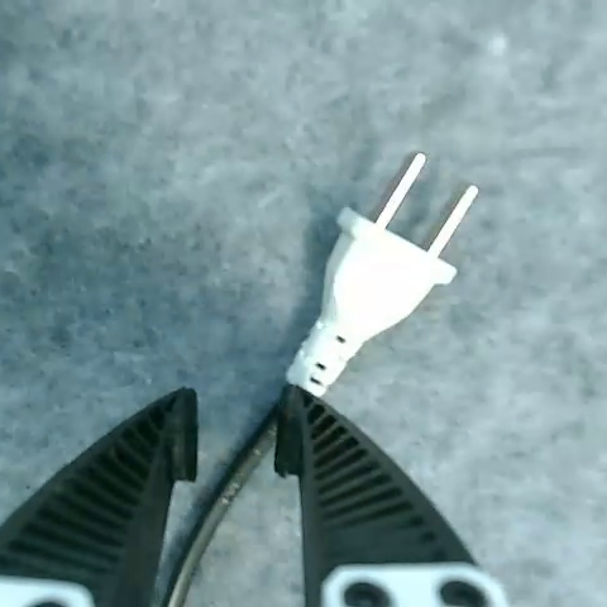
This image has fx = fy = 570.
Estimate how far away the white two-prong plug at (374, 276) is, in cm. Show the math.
Real size ≈ 2.1 cm
Edges: (339, 236), (407, 314)
Apparent size = √((407 - 339)² + (314 - 236)²) = 103 px
Depth = focal length · real size / apparent size = 570 · 2.1 / 103 = 11.6 cm
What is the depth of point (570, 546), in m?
0.126
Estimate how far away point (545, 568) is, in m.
0.127
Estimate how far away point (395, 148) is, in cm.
12.1
